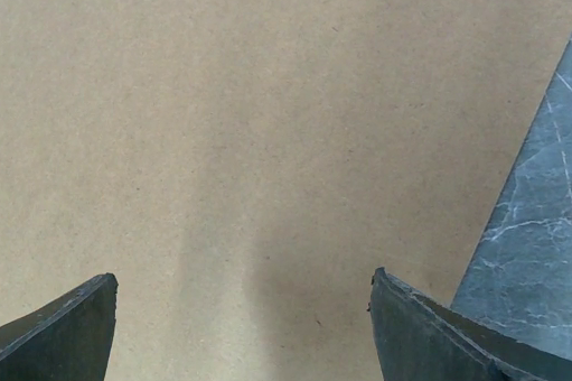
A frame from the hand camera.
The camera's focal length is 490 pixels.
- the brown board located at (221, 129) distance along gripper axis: 84 mm
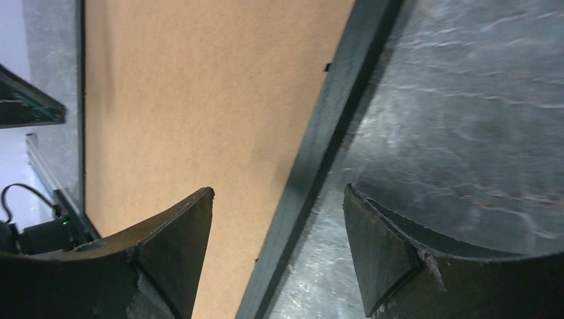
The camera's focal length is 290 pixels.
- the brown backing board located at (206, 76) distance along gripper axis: 89 mm
